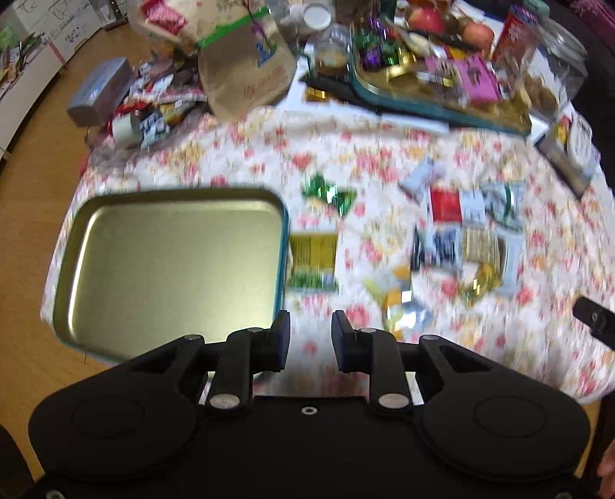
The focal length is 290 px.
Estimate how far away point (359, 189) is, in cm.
33.1
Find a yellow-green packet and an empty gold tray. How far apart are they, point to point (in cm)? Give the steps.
Yellow-green packet: at (313, 261), depth ≈ 29.3 cm
Empty gold tray: at (173, 265), depth ≈ 30.8 cm
Offset across the image ≈ 16.3 cm
Depth offset = 30.8 - 29.3 = 1.5 cm
Distance = sqrt(offset across the image^2 + depth offset^2) = sqrt(16.3^2 + 1.5^2) = 16.4 cm
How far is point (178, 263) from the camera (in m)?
0.309
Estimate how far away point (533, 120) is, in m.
0.373
